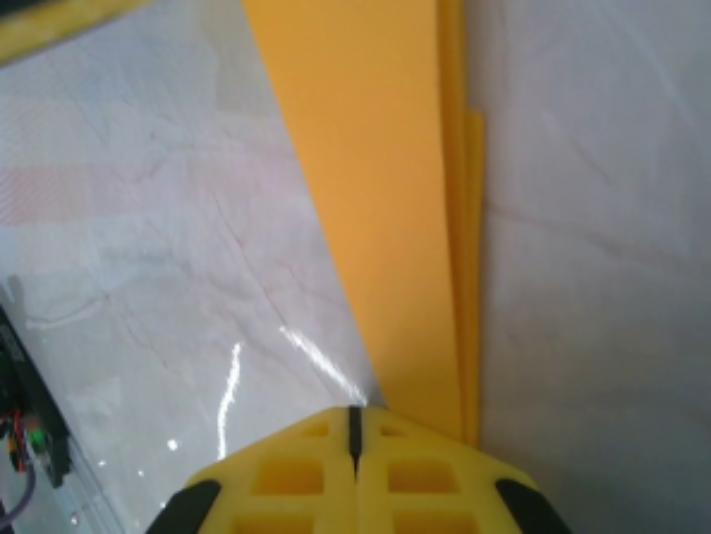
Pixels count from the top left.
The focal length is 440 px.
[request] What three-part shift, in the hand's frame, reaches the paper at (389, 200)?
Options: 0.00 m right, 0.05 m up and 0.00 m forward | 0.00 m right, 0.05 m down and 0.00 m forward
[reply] 0.00 m right, 0.05 m up and 0.00 m forward
